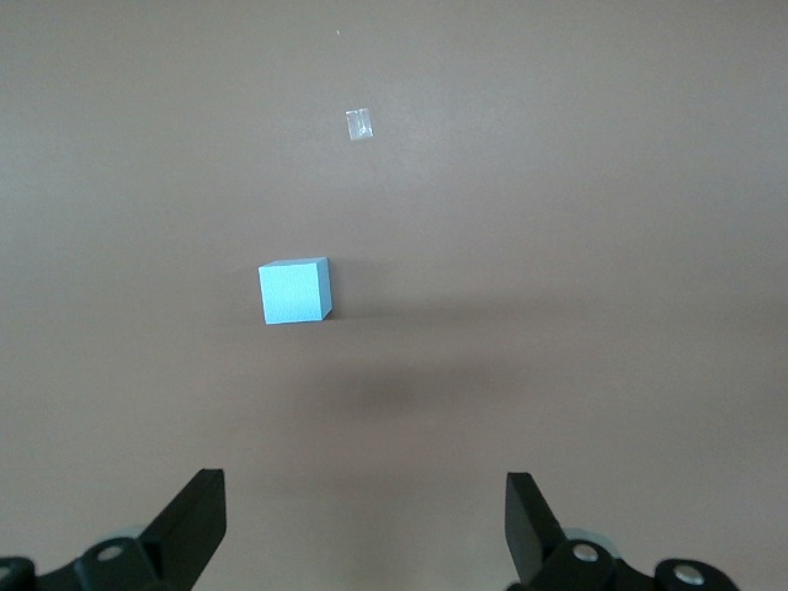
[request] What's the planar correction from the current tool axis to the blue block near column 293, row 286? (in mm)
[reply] Left 97 millimetres, up 48 millimetres
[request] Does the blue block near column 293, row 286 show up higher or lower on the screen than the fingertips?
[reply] Higher
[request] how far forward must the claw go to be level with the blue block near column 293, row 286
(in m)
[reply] 0.328 metres
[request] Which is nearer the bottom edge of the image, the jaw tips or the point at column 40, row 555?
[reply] The point at column 40, row 555
